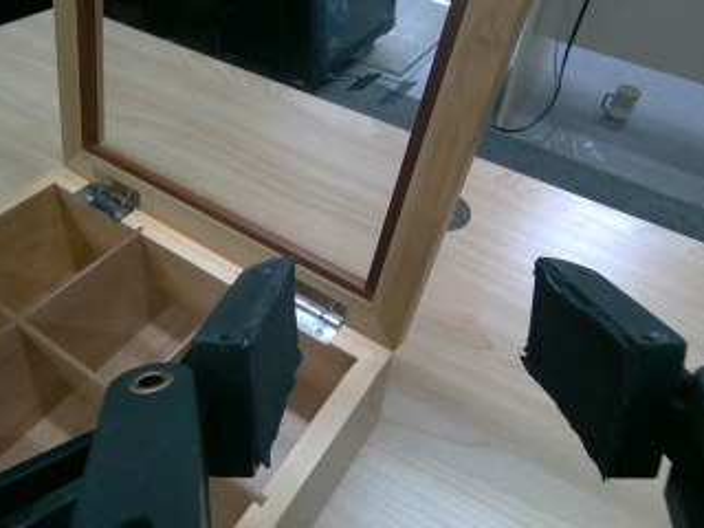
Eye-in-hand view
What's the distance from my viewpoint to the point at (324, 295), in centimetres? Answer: 22.6 centimetres.
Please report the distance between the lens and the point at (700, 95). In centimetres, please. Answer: 187.9 centimetres.
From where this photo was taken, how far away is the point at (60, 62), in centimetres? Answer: 26.2 centimetres.
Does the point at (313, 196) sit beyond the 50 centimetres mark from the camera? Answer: No.
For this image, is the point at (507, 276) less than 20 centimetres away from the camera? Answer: No.
